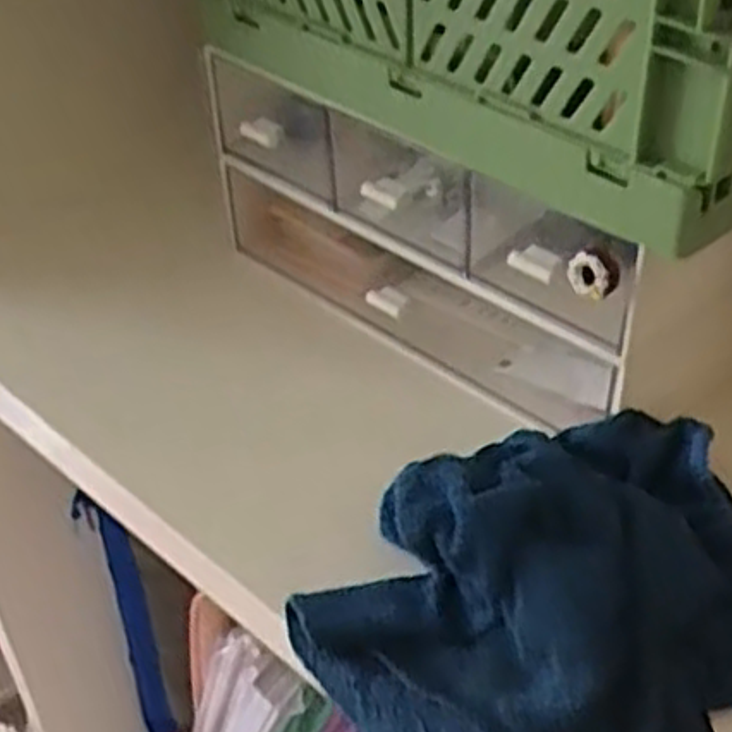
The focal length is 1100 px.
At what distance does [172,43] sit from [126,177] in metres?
0.195

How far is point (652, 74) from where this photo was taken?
12.91 inches

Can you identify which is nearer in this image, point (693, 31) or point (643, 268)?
point (693, 31)

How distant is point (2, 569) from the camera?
706 mm

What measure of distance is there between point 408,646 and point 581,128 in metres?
0.176

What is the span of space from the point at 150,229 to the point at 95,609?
0.293m

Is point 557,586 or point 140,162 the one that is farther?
point 140,162

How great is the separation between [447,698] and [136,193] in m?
0.600

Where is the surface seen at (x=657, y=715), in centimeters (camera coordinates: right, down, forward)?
(8.5, 10.2, 31.1)

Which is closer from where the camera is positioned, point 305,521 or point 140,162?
point 305,521

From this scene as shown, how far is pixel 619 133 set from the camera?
346 mm

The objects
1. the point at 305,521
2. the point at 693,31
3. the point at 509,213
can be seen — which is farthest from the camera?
the point at 305,521

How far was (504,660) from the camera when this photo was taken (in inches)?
13.20

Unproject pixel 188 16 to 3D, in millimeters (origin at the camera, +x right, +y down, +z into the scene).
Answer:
(-96, -190, 635)

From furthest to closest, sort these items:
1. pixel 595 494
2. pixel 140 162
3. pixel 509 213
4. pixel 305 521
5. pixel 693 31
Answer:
pixel 140 162 > pixel 305 521 > pixel 509 213 > pixel 595 494 > pixel 693 31

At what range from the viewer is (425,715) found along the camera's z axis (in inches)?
12.86

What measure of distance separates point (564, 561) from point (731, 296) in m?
0.153

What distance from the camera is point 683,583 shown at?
338mm

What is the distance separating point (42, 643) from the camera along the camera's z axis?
29.16 inches

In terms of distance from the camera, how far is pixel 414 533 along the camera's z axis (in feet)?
1.137

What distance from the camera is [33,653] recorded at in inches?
29.46

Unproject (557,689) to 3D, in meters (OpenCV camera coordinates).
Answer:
(0.056, 0.096, 0.316)

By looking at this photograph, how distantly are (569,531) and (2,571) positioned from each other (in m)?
0.480
